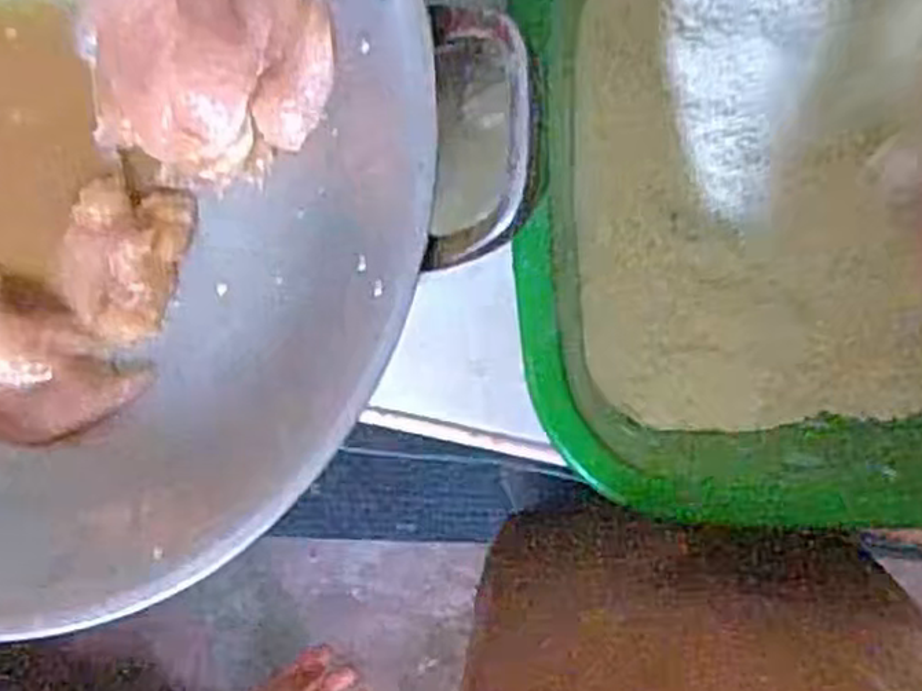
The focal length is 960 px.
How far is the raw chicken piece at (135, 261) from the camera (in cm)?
51.9
